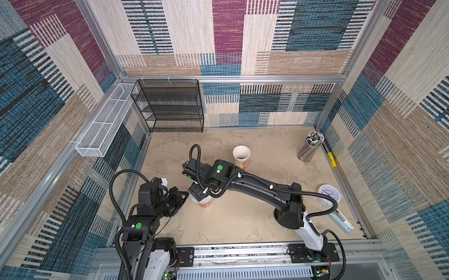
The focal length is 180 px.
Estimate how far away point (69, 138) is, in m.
0.649
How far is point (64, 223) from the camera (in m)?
0.624
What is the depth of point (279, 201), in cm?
48.4
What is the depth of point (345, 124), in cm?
99.3
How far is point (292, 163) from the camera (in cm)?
106.4
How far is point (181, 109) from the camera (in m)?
1.148
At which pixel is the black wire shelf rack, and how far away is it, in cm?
(166, 105), 112.5 cm
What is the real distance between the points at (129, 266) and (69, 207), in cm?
39.9
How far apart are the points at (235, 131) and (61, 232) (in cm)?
96.2
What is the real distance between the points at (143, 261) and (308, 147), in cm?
88.1
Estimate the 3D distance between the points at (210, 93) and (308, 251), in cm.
91.2
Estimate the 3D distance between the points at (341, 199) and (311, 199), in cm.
13.3
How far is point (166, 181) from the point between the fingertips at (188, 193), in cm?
10.4
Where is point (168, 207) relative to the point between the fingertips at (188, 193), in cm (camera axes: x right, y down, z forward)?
-4.1, 1.2, -13.1
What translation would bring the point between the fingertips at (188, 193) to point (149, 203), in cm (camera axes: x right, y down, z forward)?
-7.2, -2.6, -20.5
